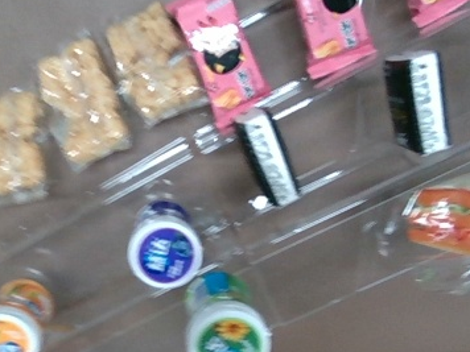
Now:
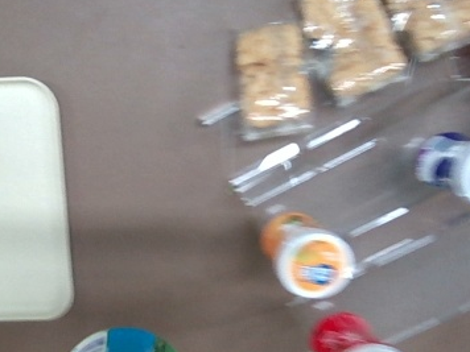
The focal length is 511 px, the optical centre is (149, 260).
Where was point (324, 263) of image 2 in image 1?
[9, 340]
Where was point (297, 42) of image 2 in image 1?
[30, 111]
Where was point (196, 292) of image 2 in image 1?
out of view
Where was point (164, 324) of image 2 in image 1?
out of view
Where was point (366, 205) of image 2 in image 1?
hidden
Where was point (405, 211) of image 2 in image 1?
hidden
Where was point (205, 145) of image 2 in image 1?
out of view
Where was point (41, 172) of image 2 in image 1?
out of view
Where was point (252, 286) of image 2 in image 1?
hidden
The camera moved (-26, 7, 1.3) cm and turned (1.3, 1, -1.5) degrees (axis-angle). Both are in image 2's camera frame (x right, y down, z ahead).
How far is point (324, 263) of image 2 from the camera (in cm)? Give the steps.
In image 1: (9, 340)
Lens distortion: small
Corrected for the turn = (9, 340) rotated by (-1.3, -1, 1.5) degrees = (-3, 349)
Disparity in x = -3 - 324 = -327 px
Pixels from centre = -3 - 149 = -152 px
Depth = (focal length * move right - pixels from centre * move ahead) / disparity = (511 * (-26) - (-152) * 1.3) / (-327) = (-13286 - (-197.6)) / (-327) = -13088.4 / (-327) = 40.0 cm
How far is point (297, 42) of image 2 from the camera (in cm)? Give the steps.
In image 1: (30, 111)
Lens distortion: small
Corrected for the turn = (30, 111) rotated by (-1.3, -1, 1.5) degrees = (25, 120)
Disparity in x = 25 - 297 = -272 px
Pixels from centre = 25 - 149 = -124 px
Depth = (focal length * move right - pixels from centre * move ahead) / disparity = (511 * (-26) - (-124) * 1.3) / (-272) = (-13286 - (-161.2)) / (-272) = -13124.8 / (-272) = 48.3 cm
